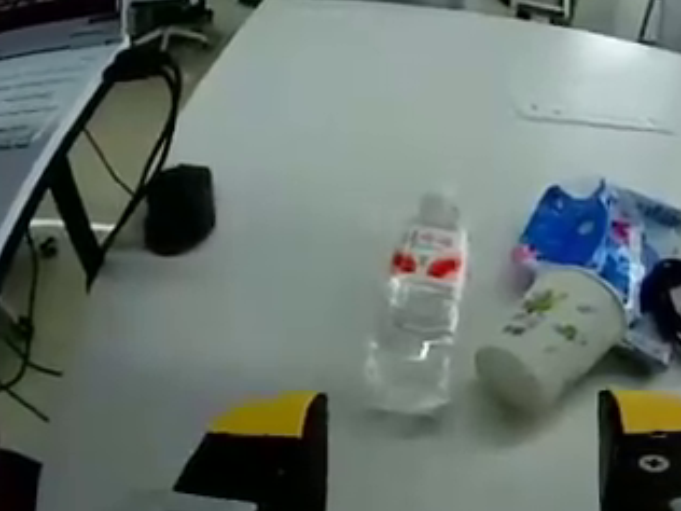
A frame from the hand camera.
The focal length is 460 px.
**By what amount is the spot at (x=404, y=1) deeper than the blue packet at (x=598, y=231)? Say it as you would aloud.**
Seventy-one centimetres

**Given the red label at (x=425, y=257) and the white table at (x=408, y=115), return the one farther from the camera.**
The white table

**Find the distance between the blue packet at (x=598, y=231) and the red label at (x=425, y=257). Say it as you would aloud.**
Sixteen centimetres

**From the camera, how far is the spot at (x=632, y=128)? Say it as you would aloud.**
Fifty-five centimetres

